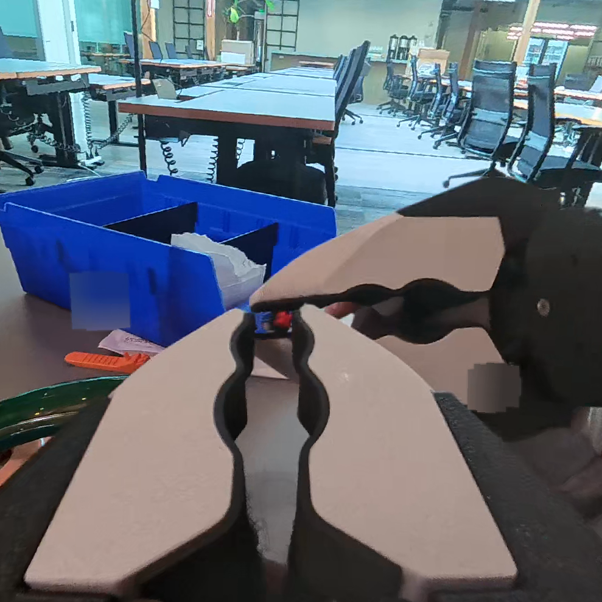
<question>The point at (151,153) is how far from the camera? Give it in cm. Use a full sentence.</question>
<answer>The point at (151,153) sits 489.9 centimeters from the camera.</answer>
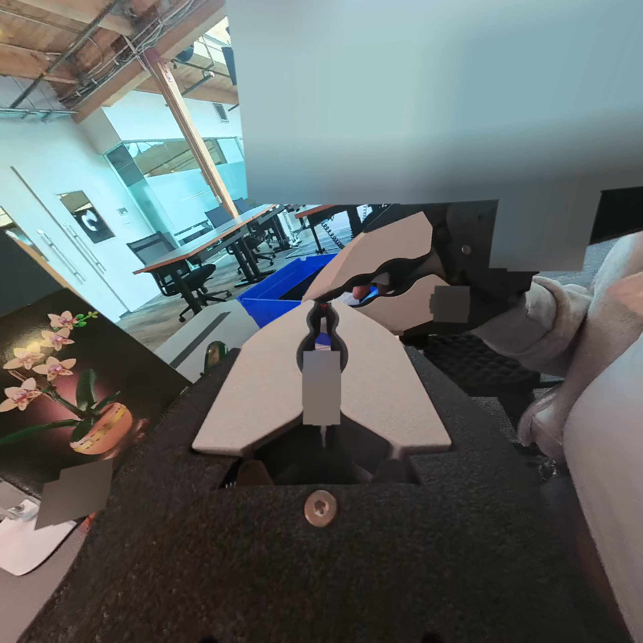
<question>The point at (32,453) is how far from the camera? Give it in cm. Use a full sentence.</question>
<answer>The point at (32,453) sits 28.6 centimeters from the camera.</answer>
